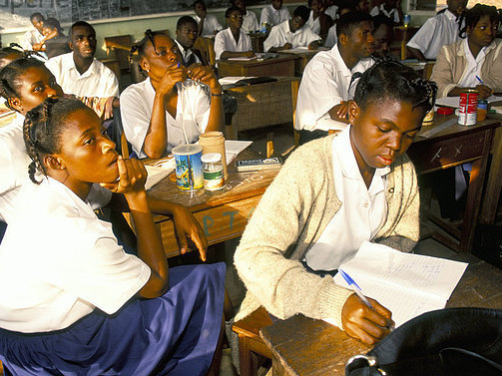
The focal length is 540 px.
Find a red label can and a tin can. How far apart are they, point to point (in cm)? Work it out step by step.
Red label can: at (468, 108), depth ≈ 201.9 cm
Tin can: at (189, 167), depth ≈ 157.0 cm
Difference across the image ≈ 104.2 cm
Depth difference = 201.9 − 157.0 = 44.9 cm
Straight-line distance = √(difference across the image² + depth difference²) = √(104.2² + 44.9²) = 113.5 cm
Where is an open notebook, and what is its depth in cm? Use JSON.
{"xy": [402, 279], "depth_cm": 108.8}
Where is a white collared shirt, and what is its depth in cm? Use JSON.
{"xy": [58, 264], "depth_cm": 113.2}
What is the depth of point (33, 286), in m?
1.164
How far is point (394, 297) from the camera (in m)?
1.044
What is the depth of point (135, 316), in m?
1.289
